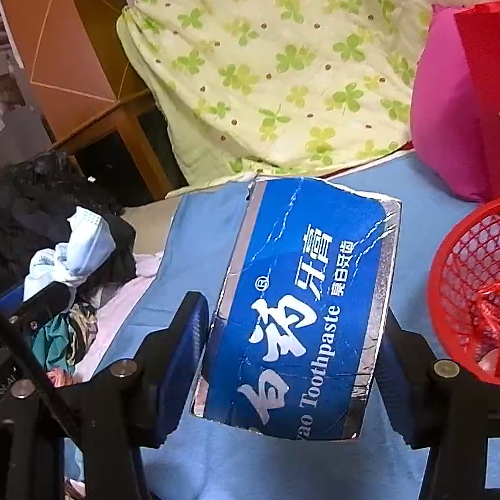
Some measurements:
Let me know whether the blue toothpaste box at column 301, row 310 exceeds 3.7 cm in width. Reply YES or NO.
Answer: YES
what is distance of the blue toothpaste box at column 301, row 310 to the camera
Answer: 10.1 cm
